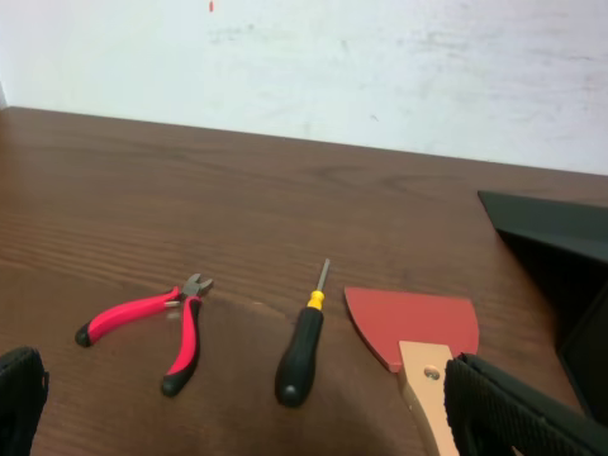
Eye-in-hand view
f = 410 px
the rounded orange-red blade approach depth from the jaw tips (cm) = 17.6
the black screwdriver L/R of the fingertips = right
L/R of the pliers w.r.t. gripper = left
viewer distance to the pliers (cm) = 30.9
